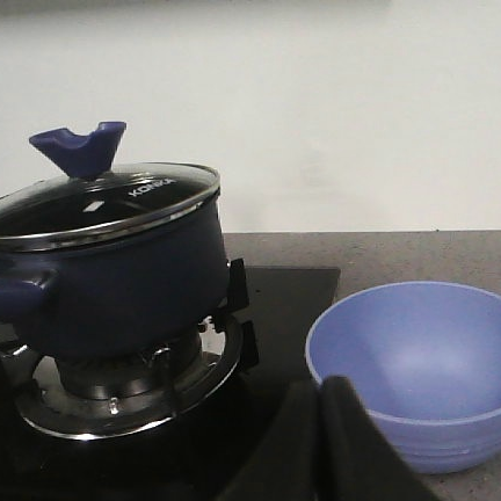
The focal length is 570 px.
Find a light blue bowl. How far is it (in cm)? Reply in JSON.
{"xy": [447, 362], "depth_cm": 42.5}
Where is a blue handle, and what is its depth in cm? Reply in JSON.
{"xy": [80, 155], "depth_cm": 38.7}
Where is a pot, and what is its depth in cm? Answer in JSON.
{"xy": [106, 258], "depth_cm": 34.7}
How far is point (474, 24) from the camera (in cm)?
56.9
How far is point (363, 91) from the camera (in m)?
0.61
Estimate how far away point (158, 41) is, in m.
0.62
